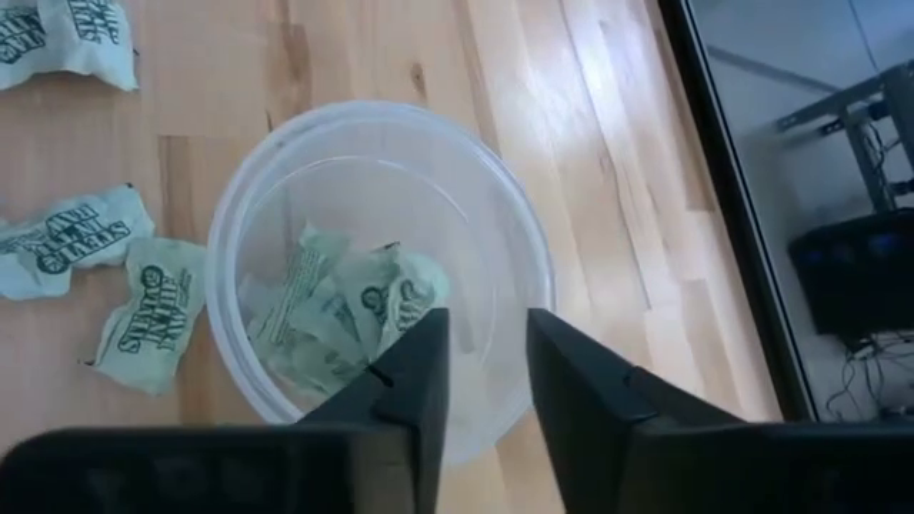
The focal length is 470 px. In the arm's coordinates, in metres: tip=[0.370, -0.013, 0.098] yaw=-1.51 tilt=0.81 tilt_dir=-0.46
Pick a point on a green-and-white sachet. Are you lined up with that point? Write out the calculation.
Green-and-white sachet: pixel (150, 326)
Spot straight below the gripper: (361, 368)
Gap right in the image ≈ -0.080 m
Gap up in the image ≈ 0.010 m
Image right, in the arm's axes = (cos(yaw), sin(yaw)) = (cos(-1.51), sin(-1.51)) = (0.061, -0.998)
Image up, in the arm's axes = (-sin(yaw), cos(yaw)) = (0.998, 0.061)
Move = gap right · image right + gap up · image up = -0.080 · (0.061, -0.998) + 0.010 · (0.998, 0.061) = (0.005, 0.080) m
New position = tip + move = (0.370, -0.013) + (0.005, 0.080) = (0.375, 0.067) m
Length of the move = √(0.005² + 0.080²) = 0.080 m
Lined up (within 0.02 m)? 0.080 ≥ 0.02, so no
